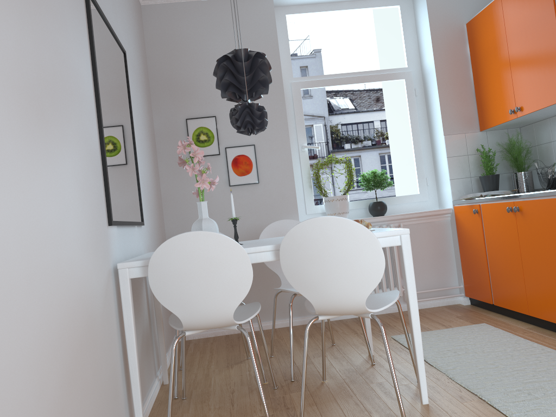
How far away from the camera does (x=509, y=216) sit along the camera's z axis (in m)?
3.22

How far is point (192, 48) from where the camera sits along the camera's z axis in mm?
3981

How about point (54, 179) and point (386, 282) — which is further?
point (386, 282)

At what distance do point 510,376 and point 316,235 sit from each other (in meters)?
1.25

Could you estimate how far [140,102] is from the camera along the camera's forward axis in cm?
337

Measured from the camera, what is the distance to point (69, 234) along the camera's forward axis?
60.8 inches

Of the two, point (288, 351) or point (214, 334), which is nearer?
point (288, 351)

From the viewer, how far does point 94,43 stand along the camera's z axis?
210 cm

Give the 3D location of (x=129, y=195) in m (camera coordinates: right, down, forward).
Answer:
(-0.71, -0.04, 2.54)

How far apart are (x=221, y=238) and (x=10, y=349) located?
0.97 metres

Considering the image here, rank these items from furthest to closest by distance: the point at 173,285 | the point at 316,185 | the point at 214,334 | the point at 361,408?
the point at 316,185, the point at 214,334, the point at 361,408, the point at 173,285

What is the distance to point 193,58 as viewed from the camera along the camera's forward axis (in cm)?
398

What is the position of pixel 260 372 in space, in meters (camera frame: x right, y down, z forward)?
(-0.02, 0.99, 2.81)

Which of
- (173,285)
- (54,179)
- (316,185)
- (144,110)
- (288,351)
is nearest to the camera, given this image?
(54,179)

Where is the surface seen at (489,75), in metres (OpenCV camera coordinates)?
(1.79, -1.01, 3.81)

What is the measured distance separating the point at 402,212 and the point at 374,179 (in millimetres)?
459

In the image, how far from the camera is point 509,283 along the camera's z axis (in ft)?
10.9

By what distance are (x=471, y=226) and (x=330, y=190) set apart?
1.16m

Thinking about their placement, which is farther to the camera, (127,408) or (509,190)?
(509,190)

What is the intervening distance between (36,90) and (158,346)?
2.00 m

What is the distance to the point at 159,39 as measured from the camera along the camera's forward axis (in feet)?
13.0

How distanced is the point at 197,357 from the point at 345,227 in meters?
1.89

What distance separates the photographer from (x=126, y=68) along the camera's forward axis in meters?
2.87
